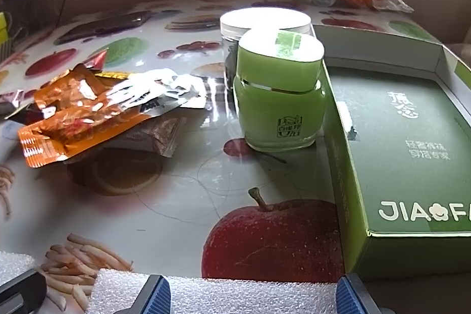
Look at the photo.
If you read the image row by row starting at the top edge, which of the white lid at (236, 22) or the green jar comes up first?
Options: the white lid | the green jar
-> the white lid
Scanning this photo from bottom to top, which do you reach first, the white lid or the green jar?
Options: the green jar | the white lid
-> the green jar
